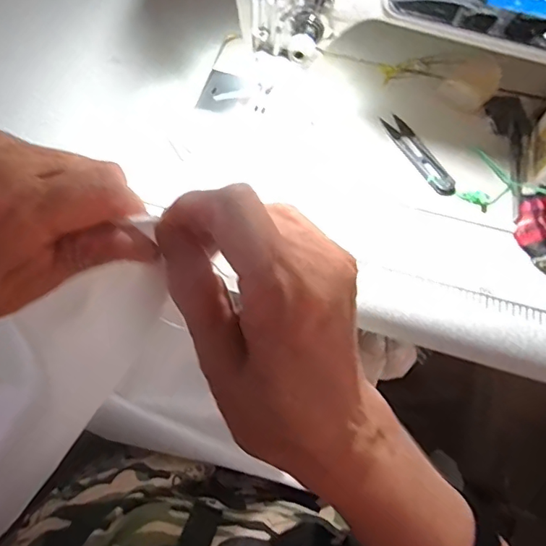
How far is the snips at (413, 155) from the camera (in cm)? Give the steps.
Edges: (381, 118), (446, 196)
Actual size: about 9.4 cm
Size in the image = sqrt((446 - 381)^2 + (196 - 118)^2) = 102 px
Focal length: about 490 px
Depth = focal length * actual size / size in the image = 490 * 9.4 / 102 = 45.2 cm
